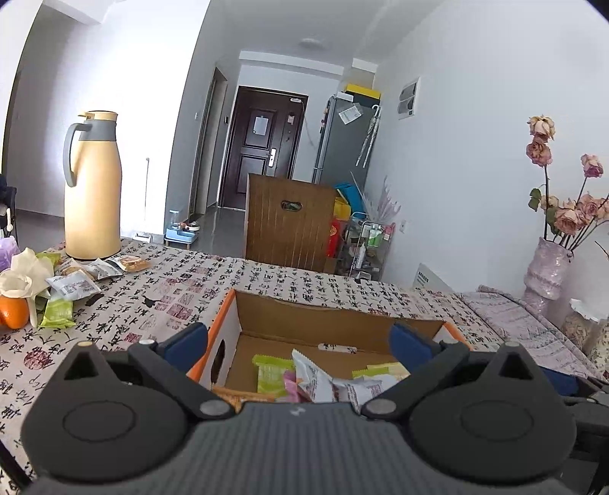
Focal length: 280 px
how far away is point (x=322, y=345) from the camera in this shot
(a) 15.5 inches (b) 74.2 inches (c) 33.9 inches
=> a
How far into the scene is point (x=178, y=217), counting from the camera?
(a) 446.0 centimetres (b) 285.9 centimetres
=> b
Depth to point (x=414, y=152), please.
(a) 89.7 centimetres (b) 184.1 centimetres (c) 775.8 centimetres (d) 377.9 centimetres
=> b
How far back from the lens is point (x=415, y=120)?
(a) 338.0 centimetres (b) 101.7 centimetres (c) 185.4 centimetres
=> c
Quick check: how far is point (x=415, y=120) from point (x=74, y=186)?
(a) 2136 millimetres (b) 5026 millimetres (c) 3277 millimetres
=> a
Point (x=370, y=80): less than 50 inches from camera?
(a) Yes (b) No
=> b
